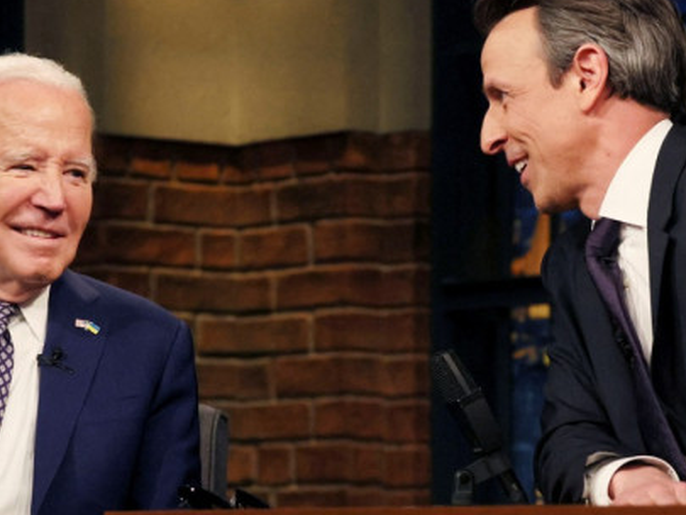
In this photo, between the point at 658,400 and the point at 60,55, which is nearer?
the point at 658,400

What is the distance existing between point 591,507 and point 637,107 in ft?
6.92

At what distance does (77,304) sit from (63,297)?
23 mm

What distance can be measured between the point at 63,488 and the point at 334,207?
4.30m

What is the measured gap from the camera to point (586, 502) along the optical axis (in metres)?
4.88

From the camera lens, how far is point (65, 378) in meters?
5.50

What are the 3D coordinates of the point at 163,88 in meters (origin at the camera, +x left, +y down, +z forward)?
(0.43, -0.41, 9.79)

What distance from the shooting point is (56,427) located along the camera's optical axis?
17.7ft

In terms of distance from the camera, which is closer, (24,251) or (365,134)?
(24,251)

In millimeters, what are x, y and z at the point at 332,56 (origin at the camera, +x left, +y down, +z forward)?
(24, -479, 9704)

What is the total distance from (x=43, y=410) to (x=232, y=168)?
15.1 ft

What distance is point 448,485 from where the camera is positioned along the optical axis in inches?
373

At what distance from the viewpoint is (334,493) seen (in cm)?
960

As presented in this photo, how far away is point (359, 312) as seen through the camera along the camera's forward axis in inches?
377

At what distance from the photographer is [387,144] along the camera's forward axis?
31.7 ft

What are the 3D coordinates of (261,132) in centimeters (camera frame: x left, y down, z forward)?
(20, -30, 991)

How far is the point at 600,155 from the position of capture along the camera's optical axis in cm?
526

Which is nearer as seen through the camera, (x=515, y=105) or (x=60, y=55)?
(x=515, y=105)

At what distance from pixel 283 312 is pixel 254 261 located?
17 cm

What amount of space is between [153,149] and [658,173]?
187 inches

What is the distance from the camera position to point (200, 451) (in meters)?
5.83
